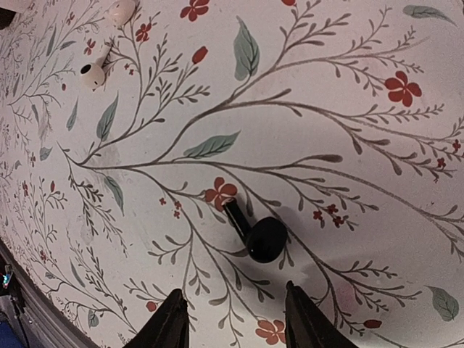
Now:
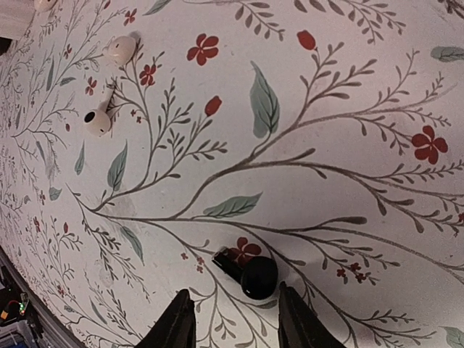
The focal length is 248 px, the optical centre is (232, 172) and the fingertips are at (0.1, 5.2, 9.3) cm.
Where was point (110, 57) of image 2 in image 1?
[110, 17]
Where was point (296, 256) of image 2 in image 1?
[271, 196]
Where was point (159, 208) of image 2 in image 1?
[143, 153]
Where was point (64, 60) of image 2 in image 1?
[66, 26]
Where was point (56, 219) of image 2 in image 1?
[44, 179]
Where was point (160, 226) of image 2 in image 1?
[142, 172]
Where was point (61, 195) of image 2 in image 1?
[51, 153]
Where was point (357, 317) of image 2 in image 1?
[336, 268]
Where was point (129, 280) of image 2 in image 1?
[108, 233]
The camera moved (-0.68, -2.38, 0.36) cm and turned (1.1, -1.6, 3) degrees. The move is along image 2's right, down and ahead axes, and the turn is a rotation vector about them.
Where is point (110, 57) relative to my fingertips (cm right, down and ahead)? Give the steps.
Same point in image 1: (110, 17)
Lens distortion: too large to triangulate
Depth ~ 11.7 cm
Right of the camera ~ -6.9 cm
Down from the camera ~ -6.4 cm
Offset = (right, down, depth) - fingertips = (-6.9, -6.4, 11.7) - (0.1, 5.2, 9.3) = (-7.0, -11.6, 2.4) cm
If I closed now, would that point be between the fingertips? no
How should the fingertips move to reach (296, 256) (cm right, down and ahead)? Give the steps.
Same point in image 1: (271, 196)
Lens distortion: too large to triangulate
Depth ~ 9.6 cm
Right of the camera ~ 2.6 cm
Down from the camera ~ 3.4 cm
Offset = (right, down, depth) - fingertips = (2.6, 3.4, 9.6) - (0.1, 5.2, 9.3) = (2.5, -1.8, 0.3) cm
If I closed now, would that point be between the fingertips? maybe
